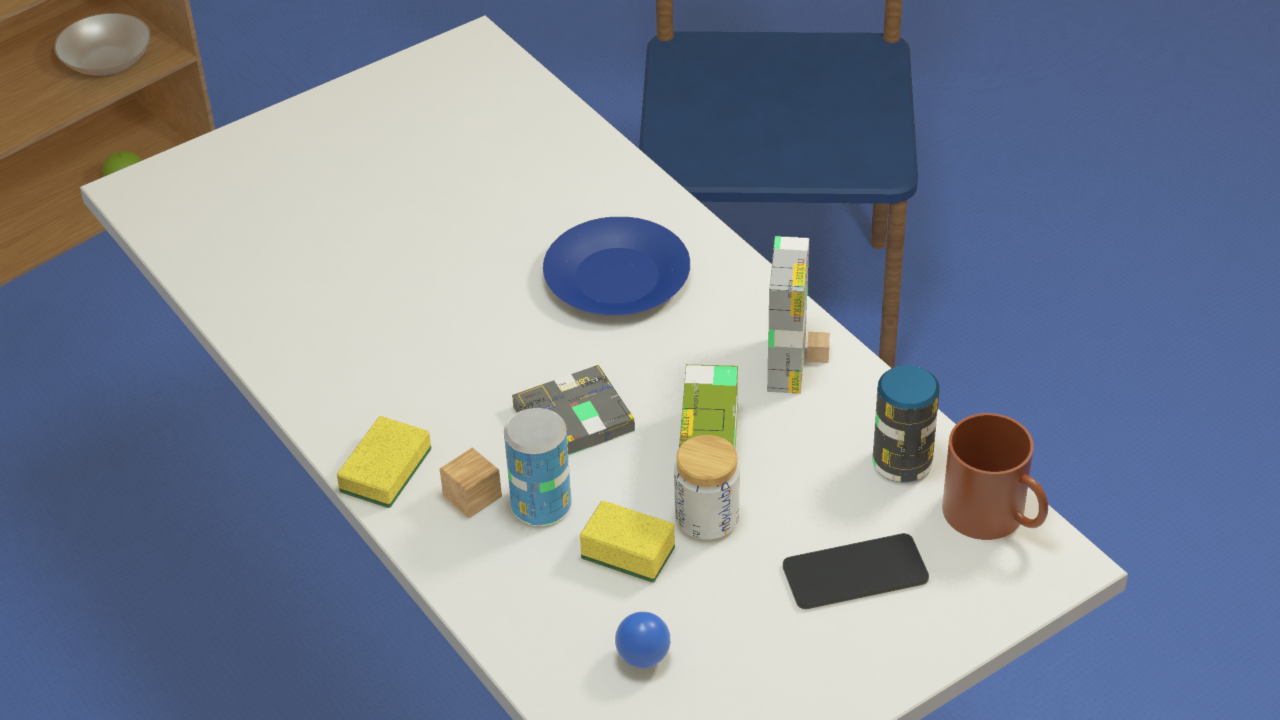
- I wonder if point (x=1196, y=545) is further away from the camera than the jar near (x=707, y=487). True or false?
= True.
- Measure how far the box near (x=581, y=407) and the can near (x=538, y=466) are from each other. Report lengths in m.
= 0.18
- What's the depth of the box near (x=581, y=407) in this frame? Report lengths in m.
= 2.49
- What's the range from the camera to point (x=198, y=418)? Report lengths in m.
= 3.76
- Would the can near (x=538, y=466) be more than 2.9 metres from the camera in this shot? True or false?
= False.
